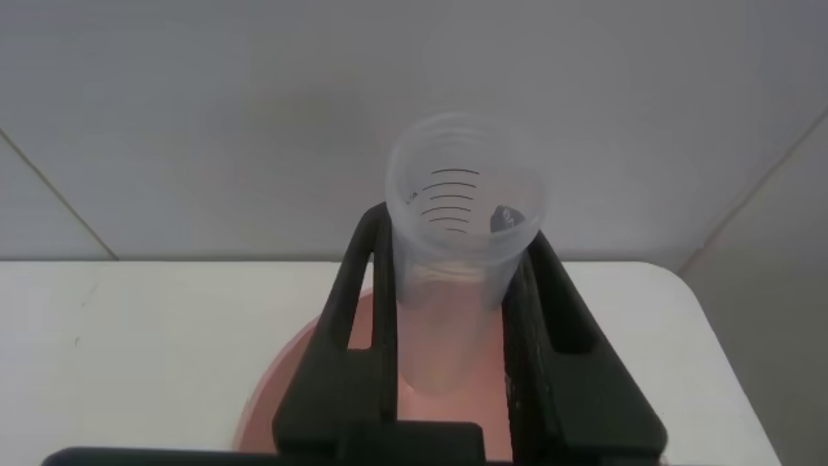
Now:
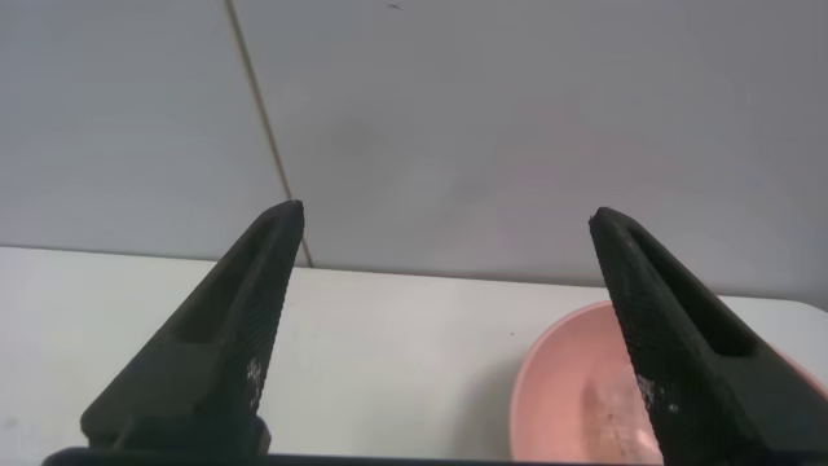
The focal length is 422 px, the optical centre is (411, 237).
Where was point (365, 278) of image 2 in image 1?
[175, 270]
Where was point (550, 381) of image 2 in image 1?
hidden
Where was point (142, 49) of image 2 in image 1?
out of view
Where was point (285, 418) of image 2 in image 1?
[39, 449]
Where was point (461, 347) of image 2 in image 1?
[273, 342]
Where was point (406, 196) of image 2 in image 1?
[183, 169]
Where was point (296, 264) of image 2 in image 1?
[91, 259]
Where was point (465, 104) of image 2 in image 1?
[196, 47]
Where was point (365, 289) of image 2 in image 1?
[173, 282]
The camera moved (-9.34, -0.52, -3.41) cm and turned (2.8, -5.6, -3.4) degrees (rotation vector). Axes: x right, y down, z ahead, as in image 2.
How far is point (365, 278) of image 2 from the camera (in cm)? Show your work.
In image 1: (175, 270)
Lens distortion: small
With the camera's turn undone = (175, 270) rotated by (-2.8, 5.6, 3.4) degrees = (224, 276)
Shift in x = 224 − 365 = -141 px
Pixels from centre = 224 − 411 = -187 px
Depth = (focal length × move right − pixels from centre × move ahead) ÷ shift = (422 × (-9.34) − (-187) × (-3.41)) ÷ (-141) = (-3941.48 − 637.67) ÷ (-141) = -4579.15 ÷ (-141) = 32.5 cm
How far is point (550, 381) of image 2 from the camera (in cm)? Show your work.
In image 1: hidden, so can't triangulate
Depth by eye ≈ 22.2 cm
